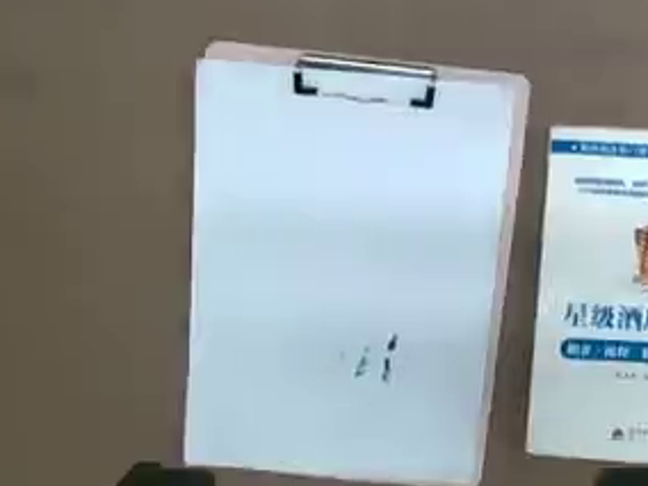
the surface at (42, 357)-the surface at (580, 74) closer to camera - the surface at (580, 74)
depth to the surface at (468, 71) - 592mm
sensor-to-surface at (411, 112) distance - 599mm
lens-to-surface at (288, 233) distance - 636mm
depth to the surface at (247, 377) - 669mm
the surface at (507, 484) depth from viewpoint - 660mm
